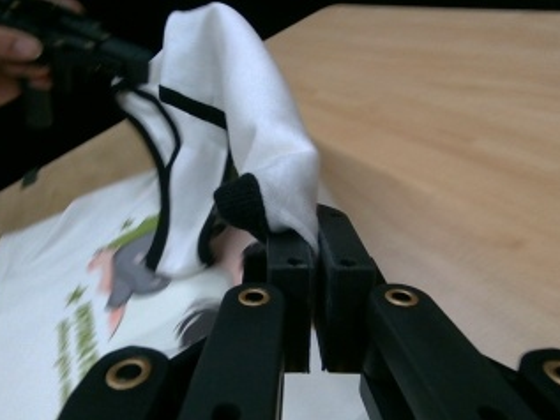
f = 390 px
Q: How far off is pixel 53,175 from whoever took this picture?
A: Around 0.470 meters
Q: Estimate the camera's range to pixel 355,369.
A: Around 0.080 meters
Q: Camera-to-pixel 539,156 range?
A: Around 0.232 meters
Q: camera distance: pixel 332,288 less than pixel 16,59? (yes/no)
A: Yes
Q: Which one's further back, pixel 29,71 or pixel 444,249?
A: Pixel 29,71
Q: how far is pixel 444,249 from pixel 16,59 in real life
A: Around 0.319 meters
